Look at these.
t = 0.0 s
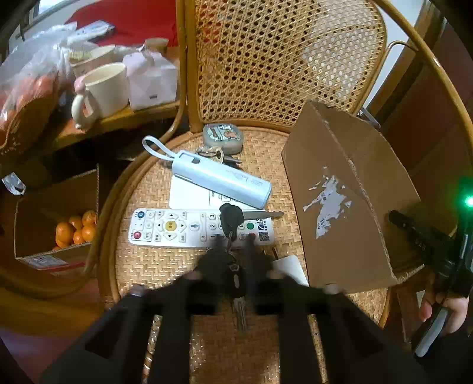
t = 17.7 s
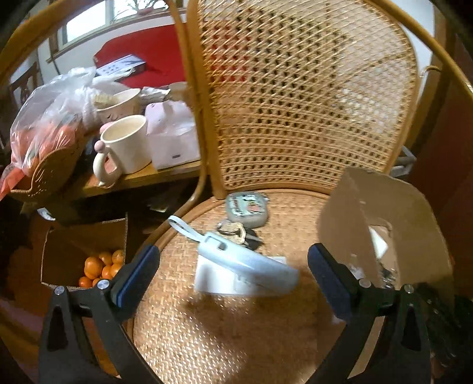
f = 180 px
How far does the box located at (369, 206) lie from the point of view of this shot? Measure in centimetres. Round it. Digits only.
23
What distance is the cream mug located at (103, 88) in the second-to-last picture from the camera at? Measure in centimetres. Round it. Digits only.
22
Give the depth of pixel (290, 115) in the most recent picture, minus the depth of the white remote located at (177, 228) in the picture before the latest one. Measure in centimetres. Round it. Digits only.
6
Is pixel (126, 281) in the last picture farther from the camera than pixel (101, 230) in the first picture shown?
no
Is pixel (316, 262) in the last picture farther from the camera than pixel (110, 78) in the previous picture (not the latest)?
no
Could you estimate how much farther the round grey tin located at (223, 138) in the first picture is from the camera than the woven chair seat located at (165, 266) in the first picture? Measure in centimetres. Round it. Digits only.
8
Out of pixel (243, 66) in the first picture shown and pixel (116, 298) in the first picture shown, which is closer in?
pixel (116, 298) in the first picture shown
